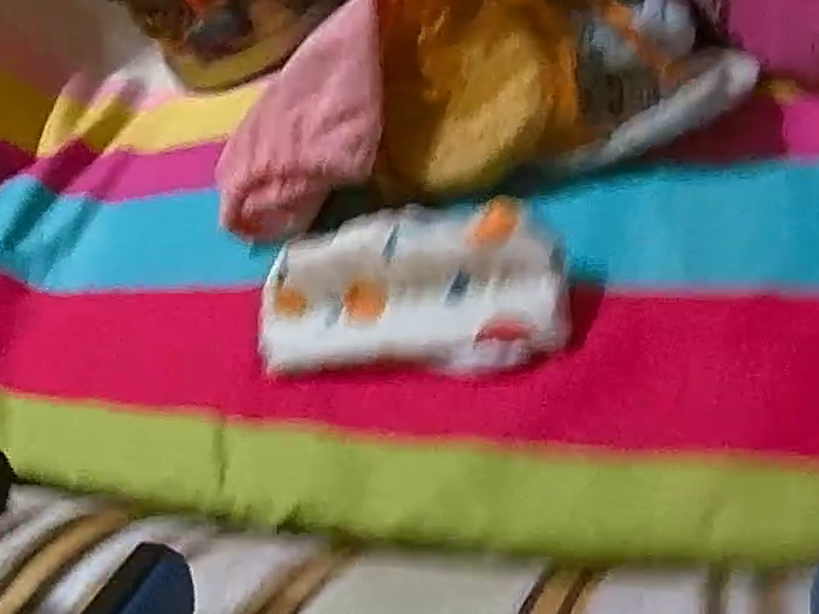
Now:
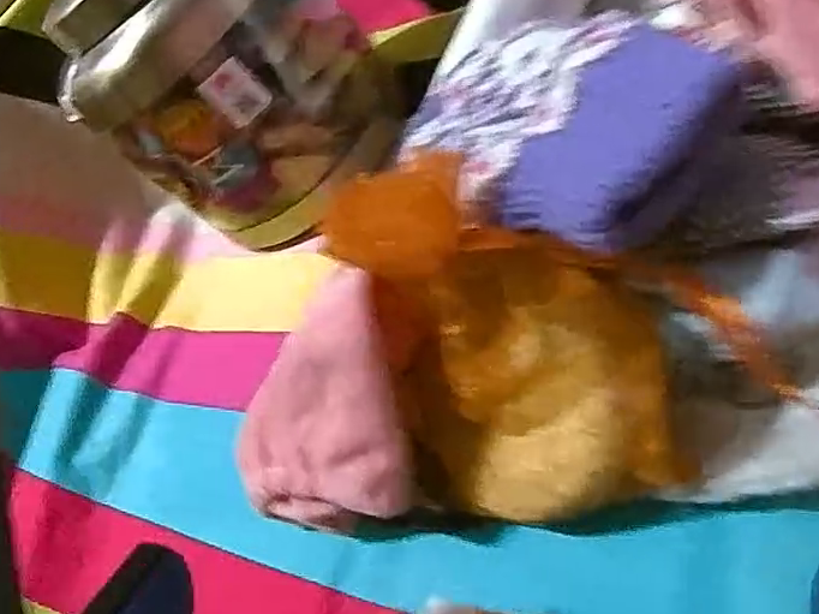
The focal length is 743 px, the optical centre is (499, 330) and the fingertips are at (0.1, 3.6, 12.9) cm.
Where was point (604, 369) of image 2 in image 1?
[537, 49]
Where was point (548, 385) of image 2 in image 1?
[495, 62]
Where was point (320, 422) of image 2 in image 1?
[315, 101]
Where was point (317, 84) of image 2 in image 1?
out of view
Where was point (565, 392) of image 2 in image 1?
[507, 66]
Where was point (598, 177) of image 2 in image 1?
out of view
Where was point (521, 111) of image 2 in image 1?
out of view
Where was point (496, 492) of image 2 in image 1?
[442, 161]
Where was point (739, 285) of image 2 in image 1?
[627, 5]
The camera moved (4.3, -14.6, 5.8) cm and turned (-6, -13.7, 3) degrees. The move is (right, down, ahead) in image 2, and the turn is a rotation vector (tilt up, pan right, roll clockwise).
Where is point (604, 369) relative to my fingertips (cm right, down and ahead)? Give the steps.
In image 1: (537, 49)
Lens distortion: small
Without the rotation = (537, 49) rotated by (6, 13.7, -3) degrees = (709, -65)
Parallax in y = -65 - 369 = -434 px
Pixels from centre = -65 - 330 = -395 px
Depth = (focal length * move down - pixels from centre * move ahead) / parallax = (743 * (-14.6) - (-395) * 5.8) / (-434) = (-10847.8 - (-2291)) / (-434) = -8556.8 / (-434) = 19.7 cm
Right of the camera = (x - centre x) * depth / focal length = (604 - 499) * 19.7 / 743 = 2.8 cm
Down from the camera = (y - centre y) * depth / focal length = (369 - 330) * 19.7 / 743 = 1.0 cm
From the fingertips = (right, down, depth) - fingertips = (2.8, 1.0, 19.7) - (0.1, 3.6, 12.9) = (2.7, -2.6, 6.8) cm
Would the fingertips close on that exact spot? no
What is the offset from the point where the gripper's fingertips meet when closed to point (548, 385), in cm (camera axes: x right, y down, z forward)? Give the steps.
In image 1: (495, 62)
Lens distortion: small
Without the rotation = (495, 62) rotated by (6, 13.7, -3) degrees = (663, -43)
Parallax in y = -43 - 385 = -428 px
Pixels from centre = -43 - 330 = -373 px
Depth = (focal length * move down - pixels from centre * move ahead) / parallax = (743 * (-14.6) - (-373) * 5.8) / (-428) = (-10847.8 - (-2163.4)) / (-428) = -8684.4 / (-428) = 20.3 cm
Right of the camera = (x - centre x) * depth / focal length = (548 - 499) * 20.3 / 743 = 1.3 cm
Down from the camera = (y - centre y) * depth / focal length = (385 - 330) * 20.3 / 743 = 1.5 cm
From the fingertips = (right, down, depth) - fingertips = (1.3, 1.5, 20.3) - (0.1, 3.6, 12.9) = (1.2, -2.1, 7.4) cm
Would the fingertips close on that exact spot? no
